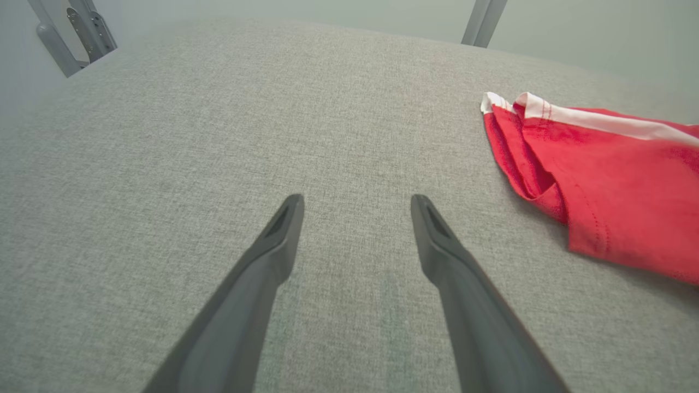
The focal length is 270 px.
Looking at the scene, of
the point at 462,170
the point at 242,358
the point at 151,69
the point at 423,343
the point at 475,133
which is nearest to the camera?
the point at 242,358

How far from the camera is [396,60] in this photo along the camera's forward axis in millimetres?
288

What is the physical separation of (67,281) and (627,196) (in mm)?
304

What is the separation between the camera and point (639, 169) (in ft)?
0.53

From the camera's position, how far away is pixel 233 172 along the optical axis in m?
0.17

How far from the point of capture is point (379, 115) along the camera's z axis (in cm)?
21.7

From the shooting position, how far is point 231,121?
20.0 cm

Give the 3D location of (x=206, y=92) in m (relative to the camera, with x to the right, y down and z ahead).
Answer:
(-0.123, -0.078, 0.224)

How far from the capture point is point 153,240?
138 millimetres

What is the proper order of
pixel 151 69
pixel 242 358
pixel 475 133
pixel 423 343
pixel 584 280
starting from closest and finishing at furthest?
pixel 242 358, pixel 423 343, pixel 584 280, pixel 475 133, pixel 151 69

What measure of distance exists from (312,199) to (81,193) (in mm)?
141

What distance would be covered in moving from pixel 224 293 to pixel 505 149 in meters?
0.20

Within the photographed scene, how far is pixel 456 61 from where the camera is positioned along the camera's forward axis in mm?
305

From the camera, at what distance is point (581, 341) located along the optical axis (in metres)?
0.12

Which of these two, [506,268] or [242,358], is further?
[506,268]

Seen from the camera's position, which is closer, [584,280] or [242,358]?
[242,358]

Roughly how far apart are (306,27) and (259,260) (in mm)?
350

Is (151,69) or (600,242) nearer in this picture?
(600,242)

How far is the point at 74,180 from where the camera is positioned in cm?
15.9

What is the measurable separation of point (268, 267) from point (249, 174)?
108 millimetres

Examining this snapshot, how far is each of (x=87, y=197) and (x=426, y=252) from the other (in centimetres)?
19.5

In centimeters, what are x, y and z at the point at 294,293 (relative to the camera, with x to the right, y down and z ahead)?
(-2.8, 5.4, 12.9)

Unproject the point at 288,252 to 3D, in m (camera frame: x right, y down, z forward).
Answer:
(-0.019, 0.021, 0.082)
